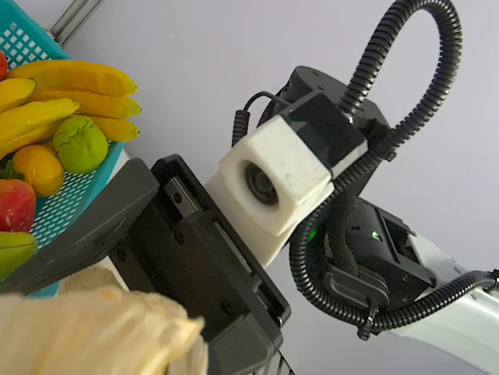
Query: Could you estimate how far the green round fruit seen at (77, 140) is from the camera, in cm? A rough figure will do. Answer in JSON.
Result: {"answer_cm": 49}
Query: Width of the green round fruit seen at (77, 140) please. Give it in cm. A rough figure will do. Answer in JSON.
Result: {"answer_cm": 6}
